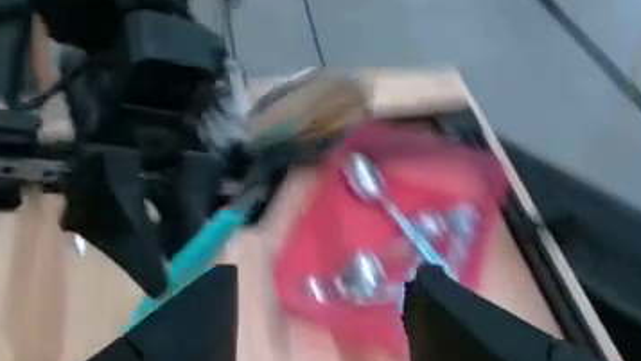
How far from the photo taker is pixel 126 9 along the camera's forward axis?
318mm

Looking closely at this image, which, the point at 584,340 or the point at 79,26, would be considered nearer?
the point at 79,26

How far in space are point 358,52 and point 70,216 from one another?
222.0 centimetres

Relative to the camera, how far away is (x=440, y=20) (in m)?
2.666

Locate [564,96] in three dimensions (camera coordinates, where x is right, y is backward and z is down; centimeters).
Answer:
(93.3, -233.8, -32.4)

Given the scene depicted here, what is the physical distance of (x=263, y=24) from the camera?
252.1 centimetres

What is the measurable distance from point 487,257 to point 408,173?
139 mm

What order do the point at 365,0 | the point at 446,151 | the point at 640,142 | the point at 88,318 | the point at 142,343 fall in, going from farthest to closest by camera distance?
the point at 365,0, the point at 640,142, the point at 446,151, the point at 88,318, the point at 142,343

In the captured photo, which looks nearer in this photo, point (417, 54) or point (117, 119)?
point (117, 119)

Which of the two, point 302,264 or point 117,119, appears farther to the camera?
point 302,264

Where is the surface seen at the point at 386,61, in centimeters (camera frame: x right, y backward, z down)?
(26.3, -240.1, -47.9)

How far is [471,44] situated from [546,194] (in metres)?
1.567

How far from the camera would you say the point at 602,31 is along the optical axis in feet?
8.853

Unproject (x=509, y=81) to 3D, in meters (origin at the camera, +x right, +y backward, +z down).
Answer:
(0.735, -2.374, -0.388)

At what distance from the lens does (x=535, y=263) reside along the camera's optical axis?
643mm

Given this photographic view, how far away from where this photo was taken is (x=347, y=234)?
0.660 metres

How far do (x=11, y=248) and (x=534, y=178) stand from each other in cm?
92.7

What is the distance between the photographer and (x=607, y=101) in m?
2.341

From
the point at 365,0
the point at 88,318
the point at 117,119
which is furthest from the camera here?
the point at 365,0

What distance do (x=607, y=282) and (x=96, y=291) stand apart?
0.818m

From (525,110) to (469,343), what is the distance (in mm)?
2309

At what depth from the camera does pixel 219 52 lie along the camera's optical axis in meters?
0.312

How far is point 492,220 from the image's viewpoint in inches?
27.15
